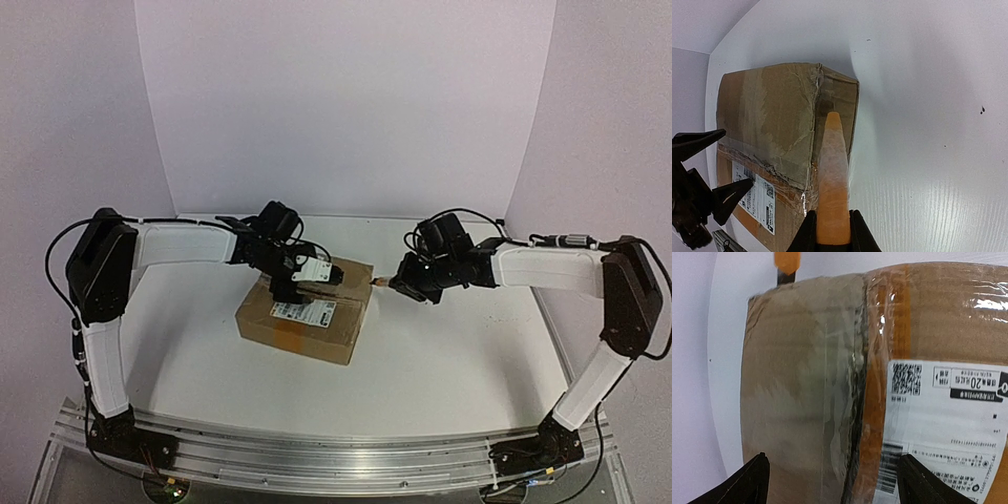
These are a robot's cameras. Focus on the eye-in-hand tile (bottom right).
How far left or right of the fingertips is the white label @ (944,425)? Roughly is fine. 6 centimeters to the right
